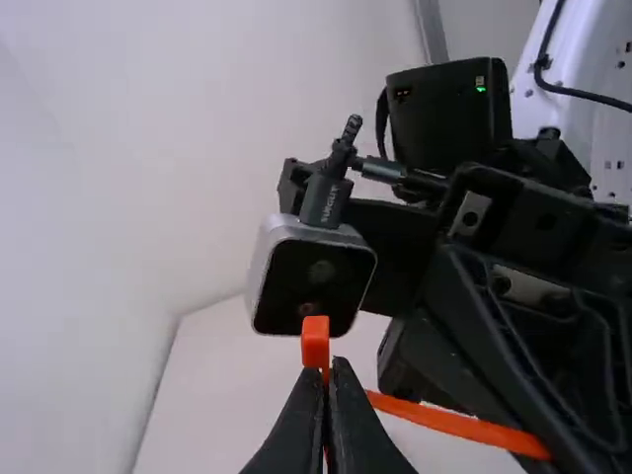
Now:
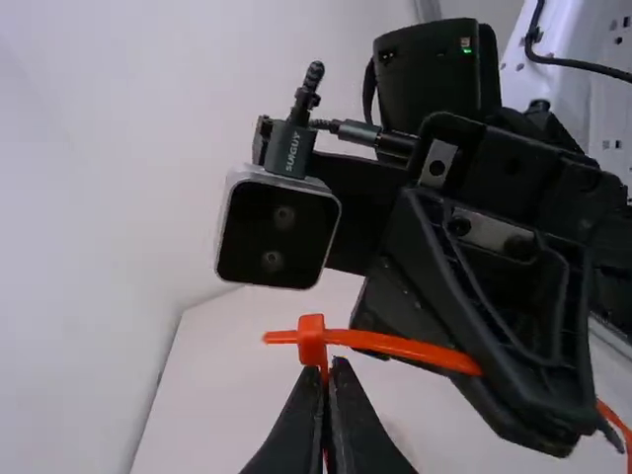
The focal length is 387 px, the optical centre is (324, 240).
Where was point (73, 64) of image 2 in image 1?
[78, 69]
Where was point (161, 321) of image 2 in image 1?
[160, 326]
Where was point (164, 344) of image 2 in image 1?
[163, 349]
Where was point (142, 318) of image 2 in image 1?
[142, 323]
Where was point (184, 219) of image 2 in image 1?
[184, 225]
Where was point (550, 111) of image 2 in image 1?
[560, 139]
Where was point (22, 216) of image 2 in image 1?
[24, 221]
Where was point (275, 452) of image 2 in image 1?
on the gripper
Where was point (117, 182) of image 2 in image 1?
[118, 186]
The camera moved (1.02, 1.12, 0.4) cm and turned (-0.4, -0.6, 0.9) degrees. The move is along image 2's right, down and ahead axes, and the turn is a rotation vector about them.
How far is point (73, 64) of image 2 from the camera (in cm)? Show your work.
Match in image 1: (78, 69)
Lens distortion: small
Without the rotation = (78, 69) rotated by (0.4, 0.6, -0.9) degrees = (80, 71)
Shift in x = 80 − 73 = 7 px, too small to triangulate
Depth ≈ 75.6 cm
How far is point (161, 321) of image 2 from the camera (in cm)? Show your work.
Match in image 1: (160, 326)
Lens distortion: small
Without the rotation = (160, 326) rotated by (0.4, 0.6, -0.9) degrees = (166, 325)
Shift in x = 166 − 161 = 5 px, too small to triangulate
Depth ≈ 87.3 cm
